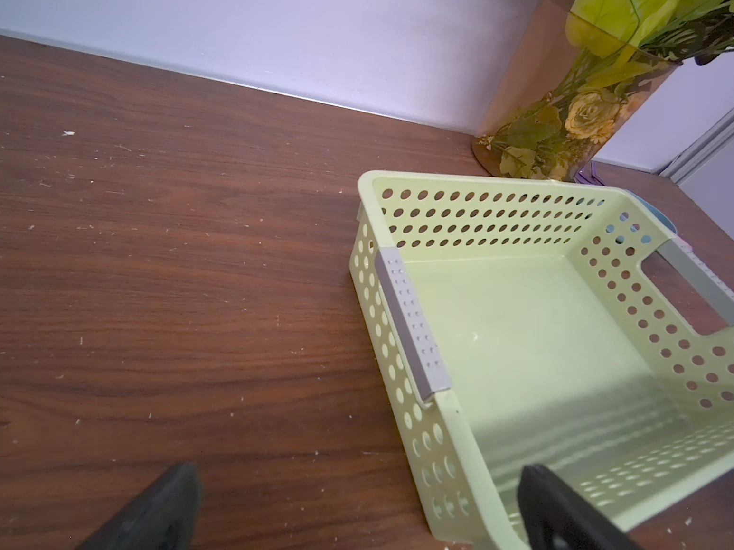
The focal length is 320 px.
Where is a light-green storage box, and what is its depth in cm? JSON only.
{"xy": [542, 358], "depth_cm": 27.7}
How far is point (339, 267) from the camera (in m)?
0.278
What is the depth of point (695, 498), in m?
0.247
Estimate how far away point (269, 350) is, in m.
0.220
